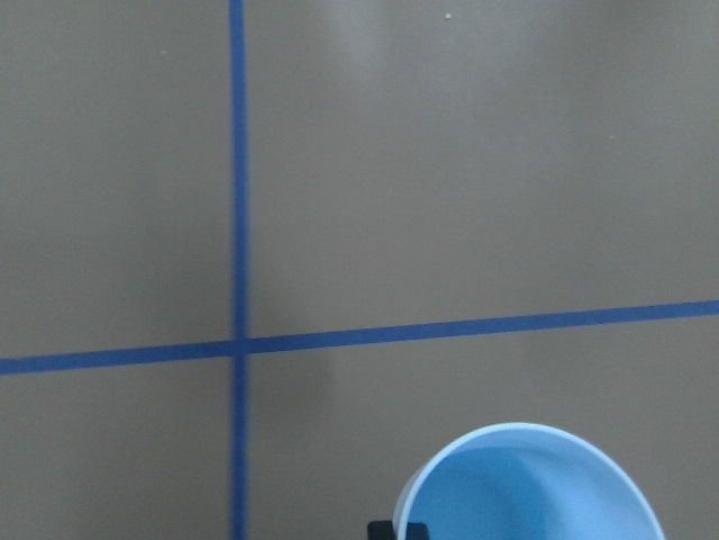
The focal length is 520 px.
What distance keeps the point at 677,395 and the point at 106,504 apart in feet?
1.235

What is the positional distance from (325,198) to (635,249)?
8.70 inches

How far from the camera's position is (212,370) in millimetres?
330

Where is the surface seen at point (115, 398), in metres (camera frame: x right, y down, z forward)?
(-0.151, 0.078, 0.322)

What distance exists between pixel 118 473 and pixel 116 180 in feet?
0.607

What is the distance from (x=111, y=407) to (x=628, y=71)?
0.430 metres

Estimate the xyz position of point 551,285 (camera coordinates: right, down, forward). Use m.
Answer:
(0.132, 0.009, 0.359)

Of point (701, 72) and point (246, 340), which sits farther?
point (701, 72)

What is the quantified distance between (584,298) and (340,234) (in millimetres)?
173

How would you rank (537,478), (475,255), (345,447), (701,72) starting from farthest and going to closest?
(701,72) → (475,255) → (345,447) → (537,478)

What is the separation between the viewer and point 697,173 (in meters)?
0.381

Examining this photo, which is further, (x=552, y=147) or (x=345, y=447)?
(x=552, y=147)

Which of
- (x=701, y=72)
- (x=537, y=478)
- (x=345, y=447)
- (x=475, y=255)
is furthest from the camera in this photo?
(x=701, y=72)

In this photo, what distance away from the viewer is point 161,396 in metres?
0.325

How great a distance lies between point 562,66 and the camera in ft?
1.261

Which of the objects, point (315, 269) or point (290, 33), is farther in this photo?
point (290, 33)

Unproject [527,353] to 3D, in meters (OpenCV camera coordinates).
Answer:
(0.112, 0.055, 0.349)

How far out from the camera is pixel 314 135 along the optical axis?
0.360 metres

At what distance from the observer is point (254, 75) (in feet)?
1.193

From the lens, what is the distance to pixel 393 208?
0.356 meters

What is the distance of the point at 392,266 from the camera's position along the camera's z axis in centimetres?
35.0

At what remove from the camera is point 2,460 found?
0.312m

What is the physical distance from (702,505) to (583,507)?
21.3 cm
